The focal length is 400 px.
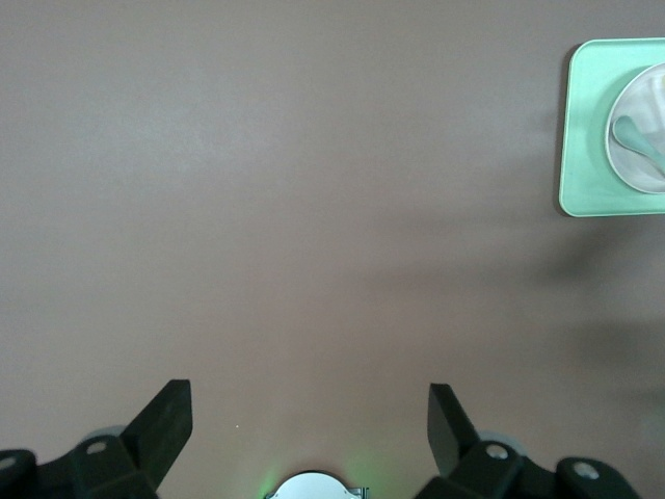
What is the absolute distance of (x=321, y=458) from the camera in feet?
2.395

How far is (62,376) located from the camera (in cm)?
67.6

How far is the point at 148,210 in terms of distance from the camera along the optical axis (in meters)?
0.628

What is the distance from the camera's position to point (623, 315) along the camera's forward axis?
70.1cm

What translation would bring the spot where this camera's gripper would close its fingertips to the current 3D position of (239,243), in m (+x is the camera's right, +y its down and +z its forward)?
(-0.144, -0.078, 0.481)

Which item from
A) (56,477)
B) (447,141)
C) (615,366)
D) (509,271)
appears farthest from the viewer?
(615,366)

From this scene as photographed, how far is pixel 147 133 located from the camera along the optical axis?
0.605 metres

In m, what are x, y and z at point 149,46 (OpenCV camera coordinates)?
(-0.272, -0.302, 0.581)

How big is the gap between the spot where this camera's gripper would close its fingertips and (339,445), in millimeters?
630

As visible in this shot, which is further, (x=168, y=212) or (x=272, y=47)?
(x=168, y=212)

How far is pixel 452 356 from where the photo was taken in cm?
70.1

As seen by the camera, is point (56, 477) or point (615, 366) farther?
point (615, 366)

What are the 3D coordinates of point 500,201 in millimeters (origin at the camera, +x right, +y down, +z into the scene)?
(267, -86, 651)

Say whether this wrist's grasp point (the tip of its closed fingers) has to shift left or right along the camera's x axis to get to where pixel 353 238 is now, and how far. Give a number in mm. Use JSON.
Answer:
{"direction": "right", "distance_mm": 39}

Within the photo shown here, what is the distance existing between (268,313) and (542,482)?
594mm

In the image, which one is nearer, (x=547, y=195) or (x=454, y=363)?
(x=547, y=195)

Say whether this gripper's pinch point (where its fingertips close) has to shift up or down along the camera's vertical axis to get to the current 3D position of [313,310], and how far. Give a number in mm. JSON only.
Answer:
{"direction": "down", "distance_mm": 32}

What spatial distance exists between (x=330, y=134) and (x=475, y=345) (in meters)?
0.432

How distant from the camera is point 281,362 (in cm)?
68.9

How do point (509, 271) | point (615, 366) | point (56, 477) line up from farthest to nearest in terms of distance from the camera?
point (615, 366), point (509, 271), point (56, 477)

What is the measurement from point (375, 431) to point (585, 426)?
1.290 ft

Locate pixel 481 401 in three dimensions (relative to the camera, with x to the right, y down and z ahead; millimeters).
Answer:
(263, 266, 722)

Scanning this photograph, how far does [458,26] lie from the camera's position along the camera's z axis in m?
0.595

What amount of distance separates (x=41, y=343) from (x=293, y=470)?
0.486 meters

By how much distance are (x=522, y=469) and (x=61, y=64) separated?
733 millimetres

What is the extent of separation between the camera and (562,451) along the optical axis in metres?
0.750

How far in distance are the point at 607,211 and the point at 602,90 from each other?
190 mm
